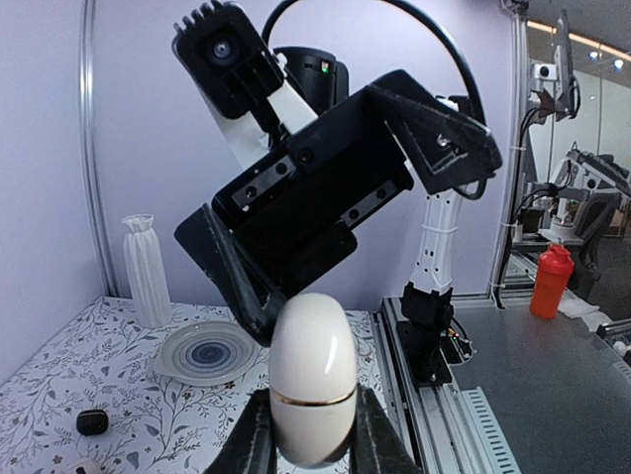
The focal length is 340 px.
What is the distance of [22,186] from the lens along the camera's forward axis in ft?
1.648

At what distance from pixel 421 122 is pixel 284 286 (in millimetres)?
107

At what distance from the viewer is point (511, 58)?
605 mm

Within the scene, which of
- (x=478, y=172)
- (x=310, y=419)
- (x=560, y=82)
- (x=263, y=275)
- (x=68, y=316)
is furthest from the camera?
(x=68, y=316)

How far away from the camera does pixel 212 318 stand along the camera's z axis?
0.716 metres

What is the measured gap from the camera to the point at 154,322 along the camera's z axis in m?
0.660

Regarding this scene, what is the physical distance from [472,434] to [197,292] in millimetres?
685

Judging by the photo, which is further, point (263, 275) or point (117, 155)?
point (117, 155)

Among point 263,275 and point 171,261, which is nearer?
point 263,275

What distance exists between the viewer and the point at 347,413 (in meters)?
0.073

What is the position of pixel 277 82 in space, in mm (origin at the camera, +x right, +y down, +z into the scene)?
(-18, -73, 149)

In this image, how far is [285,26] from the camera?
613mm

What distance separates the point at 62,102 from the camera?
595 millimetres

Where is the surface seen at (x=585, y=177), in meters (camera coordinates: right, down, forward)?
(0.663, -0.141, 0.637)

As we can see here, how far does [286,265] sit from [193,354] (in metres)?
0.497

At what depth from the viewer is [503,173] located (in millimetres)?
693

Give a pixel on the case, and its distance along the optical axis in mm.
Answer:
[313, 385], 70 mm

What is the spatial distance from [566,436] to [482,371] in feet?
0.665
